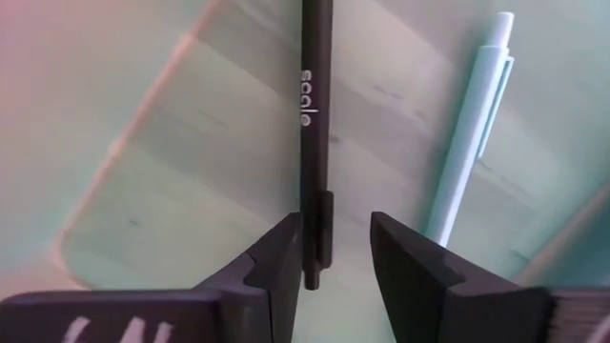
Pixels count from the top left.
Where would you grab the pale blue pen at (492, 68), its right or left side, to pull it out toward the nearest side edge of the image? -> right
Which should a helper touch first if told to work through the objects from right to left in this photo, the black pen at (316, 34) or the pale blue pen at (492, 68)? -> the pale blue pen
